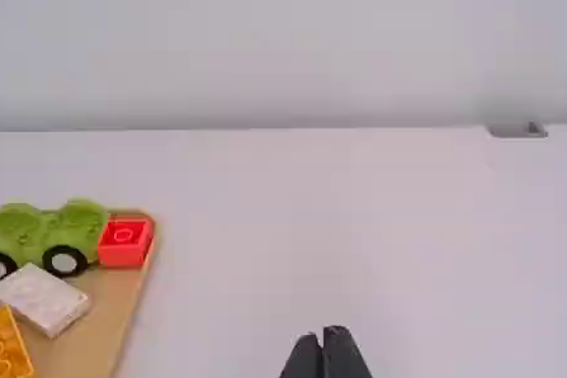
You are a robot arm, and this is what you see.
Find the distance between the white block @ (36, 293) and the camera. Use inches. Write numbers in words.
Thirteen inches

